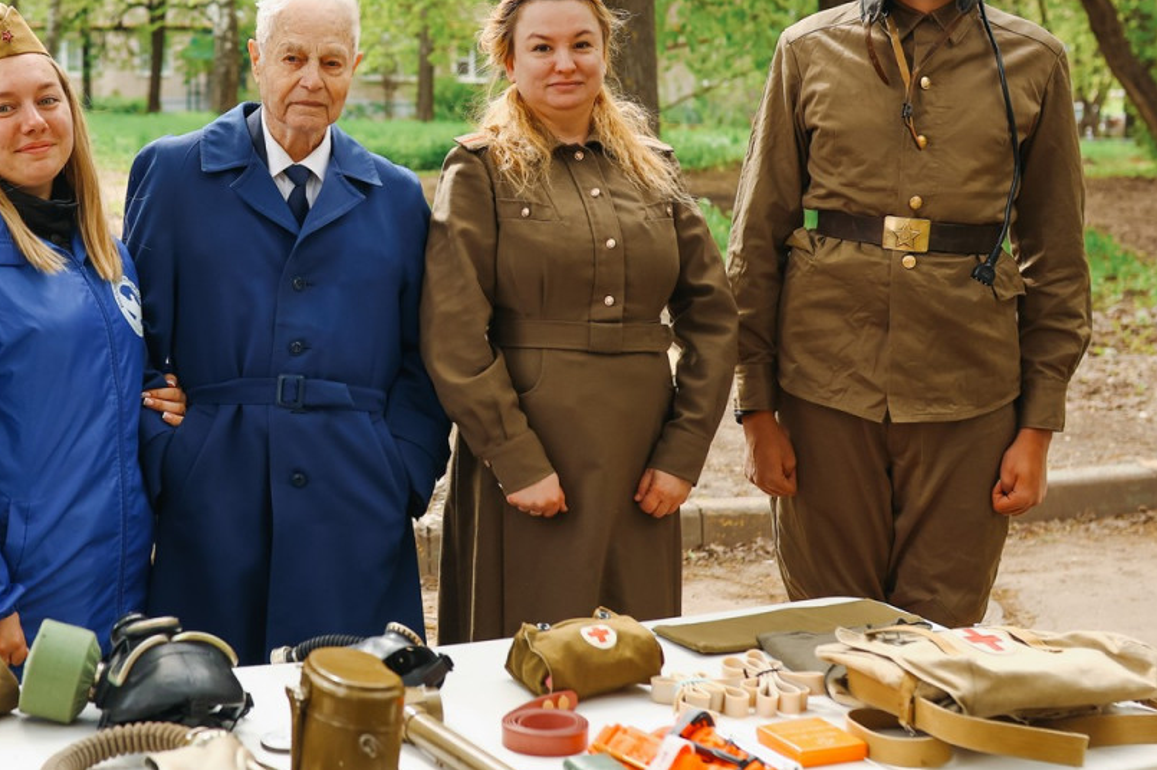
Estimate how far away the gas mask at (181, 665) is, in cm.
213.1
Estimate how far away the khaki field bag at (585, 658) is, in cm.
237.0
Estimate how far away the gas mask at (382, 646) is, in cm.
233.8
